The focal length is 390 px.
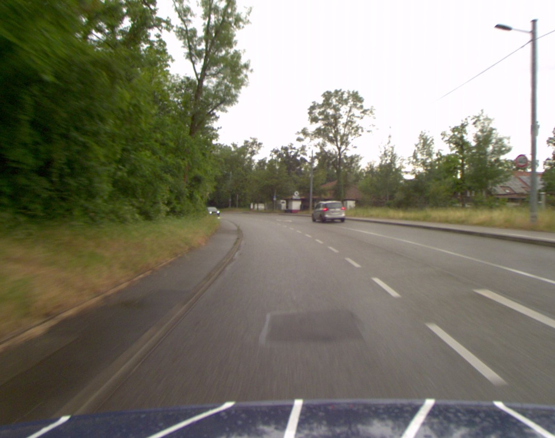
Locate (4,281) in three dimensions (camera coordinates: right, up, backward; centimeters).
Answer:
(-352, -80, -532)

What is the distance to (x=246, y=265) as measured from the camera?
1110 cm

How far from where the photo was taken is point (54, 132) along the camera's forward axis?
7.31m

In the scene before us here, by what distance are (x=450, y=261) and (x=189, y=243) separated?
7582 mm

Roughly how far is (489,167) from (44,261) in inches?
1145

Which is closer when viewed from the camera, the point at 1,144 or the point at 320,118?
the point at 1,144

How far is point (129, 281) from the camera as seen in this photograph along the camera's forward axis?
24.7ft

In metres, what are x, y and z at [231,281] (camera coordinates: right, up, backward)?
(-0.99, -1.40, -8.85)

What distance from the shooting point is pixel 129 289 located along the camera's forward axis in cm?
713

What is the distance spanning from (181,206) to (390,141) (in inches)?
1274

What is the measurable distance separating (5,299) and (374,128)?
51.5 metres

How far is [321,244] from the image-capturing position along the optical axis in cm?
1532

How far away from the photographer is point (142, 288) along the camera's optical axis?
7610 mm

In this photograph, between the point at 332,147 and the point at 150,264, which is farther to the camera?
the point at 332,147

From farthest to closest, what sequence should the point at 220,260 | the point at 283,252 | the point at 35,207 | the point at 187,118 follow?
the point at 187,118 > the point at 283,252 > the point at 220,260 > the point at 35,207

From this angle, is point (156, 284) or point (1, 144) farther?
point (156, 284)

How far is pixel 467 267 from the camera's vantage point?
8.90 meters

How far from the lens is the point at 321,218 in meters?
29.4

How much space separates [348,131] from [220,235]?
3491cm

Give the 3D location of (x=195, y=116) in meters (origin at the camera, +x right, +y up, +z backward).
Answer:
(-4.10, 5.25, -20.03)

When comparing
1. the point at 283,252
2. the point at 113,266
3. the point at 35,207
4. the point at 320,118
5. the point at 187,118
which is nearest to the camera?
the point at 113,266

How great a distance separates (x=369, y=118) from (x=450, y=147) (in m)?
17.0

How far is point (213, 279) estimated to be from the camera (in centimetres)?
869
